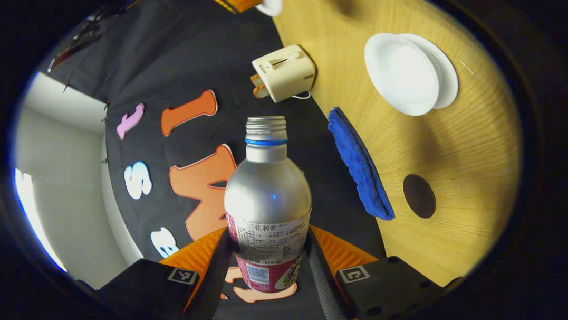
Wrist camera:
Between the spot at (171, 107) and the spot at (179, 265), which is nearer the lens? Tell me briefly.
The spot at (179, 265) is closer.
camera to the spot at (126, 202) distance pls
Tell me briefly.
53.6 cm or so.
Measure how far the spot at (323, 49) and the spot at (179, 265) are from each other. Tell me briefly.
Around 42.4 cm, point to point.
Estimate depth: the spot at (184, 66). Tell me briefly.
I'd say 56.3 cm.
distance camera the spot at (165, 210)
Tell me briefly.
51.3 cm or so.
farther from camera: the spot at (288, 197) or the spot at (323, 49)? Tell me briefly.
the spot at (323, 49)
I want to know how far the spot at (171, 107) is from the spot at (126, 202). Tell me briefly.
Roughly 58.8 cm in a straight line.
